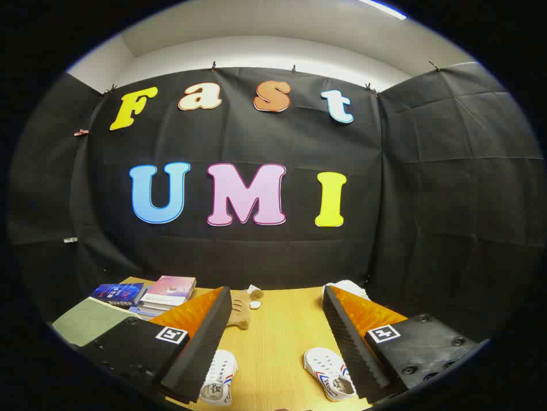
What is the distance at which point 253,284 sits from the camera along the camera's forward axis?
0.847 meters

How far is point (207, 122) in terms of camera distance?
2.676 feet

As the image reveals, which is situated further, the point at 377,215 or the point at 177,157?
the point at 377,215

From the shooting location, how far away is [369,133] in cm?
94.0

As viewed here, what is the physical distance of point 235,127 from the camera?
2.743 feet

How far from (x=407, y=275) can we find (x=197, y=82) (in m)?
1.666

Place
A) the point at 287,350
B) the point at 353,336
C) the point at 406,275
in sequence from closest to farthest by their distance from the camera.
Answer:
the point at 353,336 < the point at 287,350 < the point at 406,275

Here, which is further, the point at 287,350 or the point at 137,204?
the point at 137,204

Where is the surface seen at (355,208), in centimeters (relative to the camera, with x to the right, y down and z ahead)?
(42.6, 1.8, 92.2)

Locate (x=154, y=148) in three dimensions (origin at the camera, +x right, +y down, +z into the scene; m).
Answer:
(-0.605, -0.335, 0.775)

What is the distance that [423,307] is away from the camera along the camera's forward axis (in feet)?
1.798

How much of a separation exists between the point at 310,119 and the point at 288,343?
3.613 feet

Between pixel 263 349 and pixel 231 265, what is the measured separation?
513 millimetres

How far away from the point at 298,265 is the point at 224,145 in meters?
0.748

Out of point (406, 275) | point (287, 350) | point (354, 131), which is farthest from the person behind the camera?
point (354, 131)

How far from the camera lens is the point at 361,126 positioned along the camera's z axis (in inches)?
36.71

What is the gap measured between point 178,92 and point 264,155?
0.700m

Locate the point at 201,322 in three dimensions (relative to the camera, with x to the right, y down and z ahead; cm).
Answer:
(-4.2, 7.5, 8.1)

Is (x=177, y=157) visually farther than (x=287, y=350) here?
Yes

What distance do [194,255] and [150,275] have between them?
34.6cm

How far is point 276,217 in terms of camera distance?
33.96 inches

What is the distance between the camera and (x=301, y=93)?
0.882 meters

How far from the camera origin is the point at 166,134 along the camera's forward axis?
784 mm
